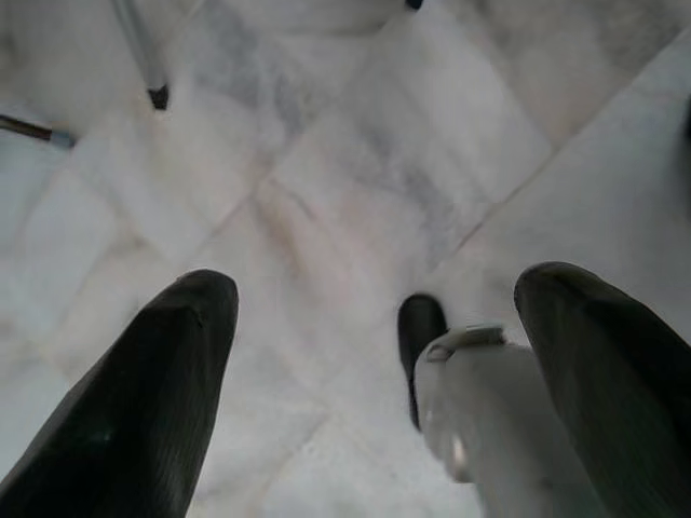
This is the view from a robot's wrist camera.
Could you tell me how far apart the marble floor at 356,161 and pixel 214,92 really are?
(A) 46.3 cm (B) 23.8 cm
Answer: B
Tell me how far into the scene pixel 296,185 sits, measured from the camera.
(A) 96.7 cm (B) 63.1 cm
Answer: B
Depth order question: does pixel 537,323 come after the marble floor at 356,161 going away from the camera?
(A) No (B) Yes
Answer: A
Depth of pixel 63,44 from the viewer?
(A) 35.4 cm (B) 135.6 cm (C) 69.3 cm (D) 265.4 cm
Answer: C
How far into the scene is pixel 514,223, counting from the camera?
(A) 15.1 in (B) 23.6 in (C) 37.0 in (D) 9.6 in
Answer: B
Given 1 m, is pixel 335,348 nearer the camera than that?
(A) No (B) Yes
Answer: B
